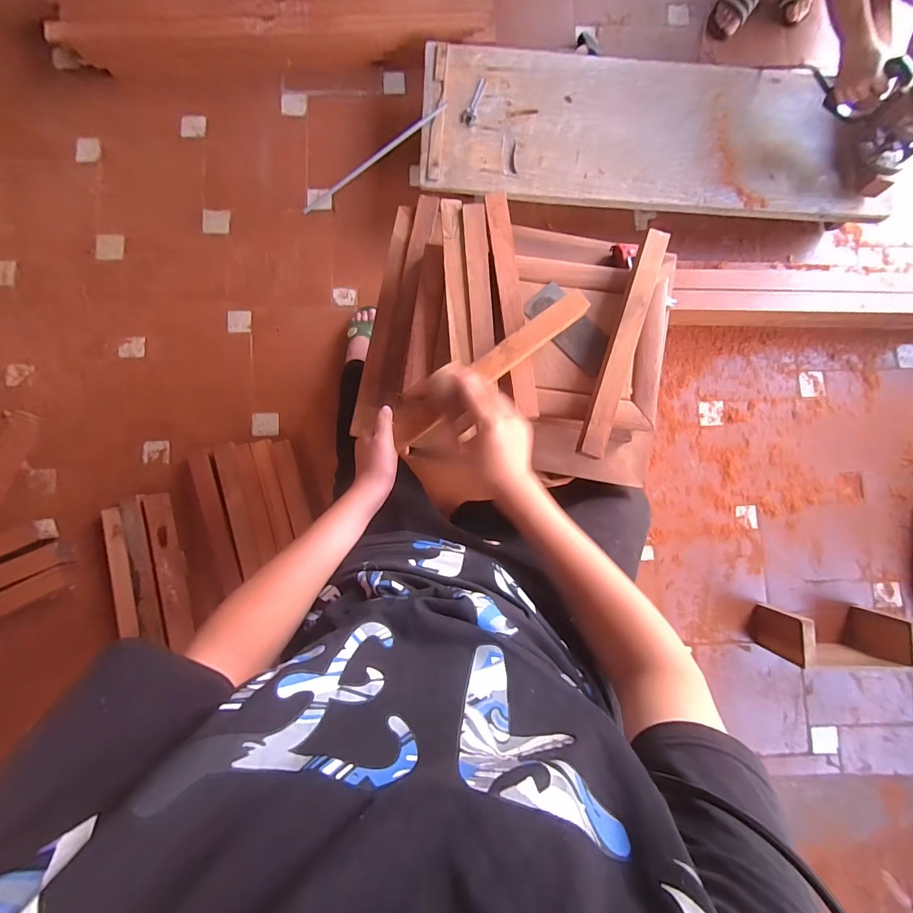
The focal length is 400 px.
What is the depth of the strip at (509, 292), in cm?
56.6
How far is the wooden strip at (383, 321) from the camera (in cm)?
65.4
